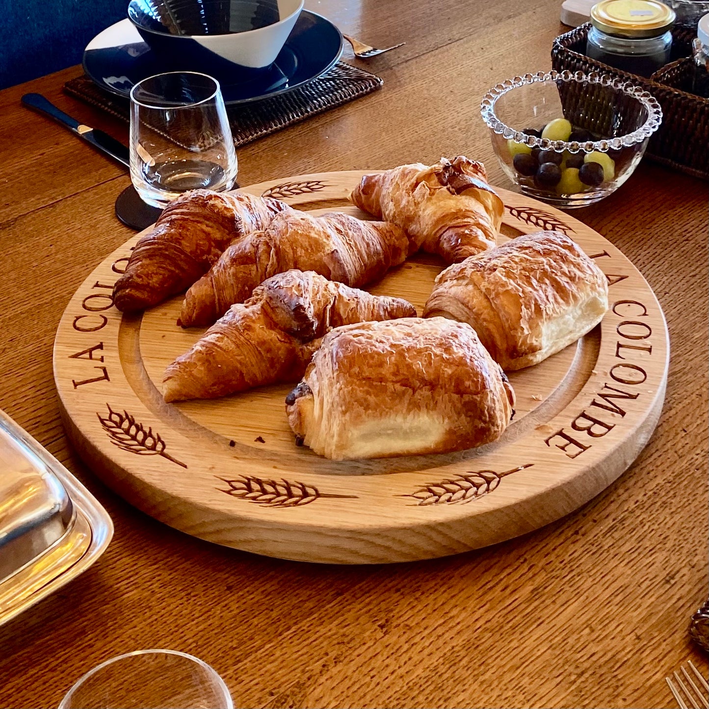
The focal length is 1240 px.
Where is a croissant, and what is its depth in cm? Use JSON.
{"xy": [272, 336], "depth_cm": 80.2}
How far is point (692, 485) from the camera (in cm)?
76.9
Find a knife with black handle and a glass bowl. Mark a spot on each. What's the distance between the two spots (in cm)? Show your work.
Knife with black handle: pixel (108, 147), depth: about 107.6 cm
Glass bowl: pixel (569, 133), depth: about 101.5 cm
Offset across the image: about 39.0 cm
Depth offset = 107.6 - 101.5 = 6.1 cm
Total distance = sqrt(offset across the image^2 + depth offset^2) = sqrt(39.0^2 + 6.1^2) = 39.5 cm
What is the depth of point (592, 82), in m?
1.038
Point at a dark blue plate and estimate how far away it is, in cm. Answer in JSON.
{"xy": [283, 76], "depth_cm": 113.4}
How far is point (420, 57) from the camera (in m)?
1.244
